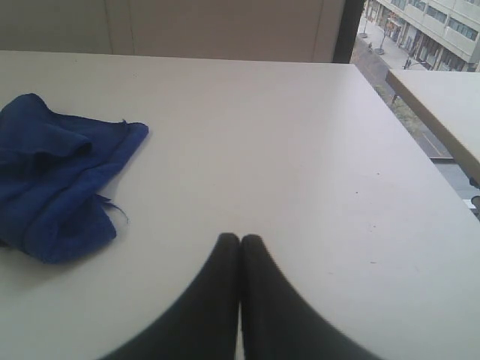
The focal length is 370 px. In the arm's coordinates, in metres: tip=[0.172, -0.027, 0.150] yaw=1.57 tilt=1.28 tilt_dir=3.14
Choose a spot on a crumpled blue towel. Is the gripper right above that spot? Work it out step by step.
Crumpled blue towel: at (57, 176)
Spot straight below the gripper: below the picture
Offset right in the picture: about -0.179 m
Offset up in the picture: about 0.222 m
Picture right, in the arm's axes = (cos(yaw), sin(yaw)) = (cos(1.57), sin(1.57)) = (0.001, 1.000)
Picture up, in the arm's axes = (-sin(yaw), cos(yaw)) = (-1.000, 0.001)
Move = offset right * picture right + offset up * picture up = -0.179 * (0.001, 1.000) + 0.222 * (-1.000, 0.001) = (-0.222, -0.179) m
Target = tip + move = (0.172, -0.027) + (-0.222, -0.179) = (-0.050, -0.206) m
Distance to move = sqrt((-0.222)^2 + (-0.179)^2) = 0.285 m
Lined up (within 0.02 m)? 0.285 >= 0.02, so no
